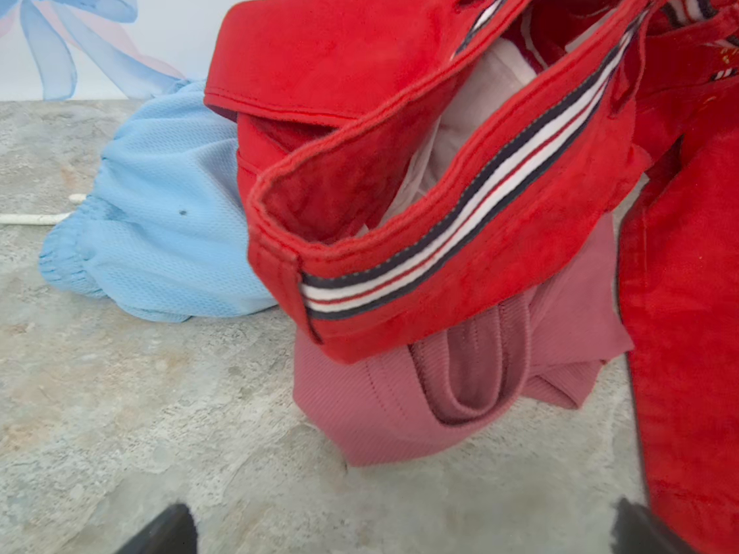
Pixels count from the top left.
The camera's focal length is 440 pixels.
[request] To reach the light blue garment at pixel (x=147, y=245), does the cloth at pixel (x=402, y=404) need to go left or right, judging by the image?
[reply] left
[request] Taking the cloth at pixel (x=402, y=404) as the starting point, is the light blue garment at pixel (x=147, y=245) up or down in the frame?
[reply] up
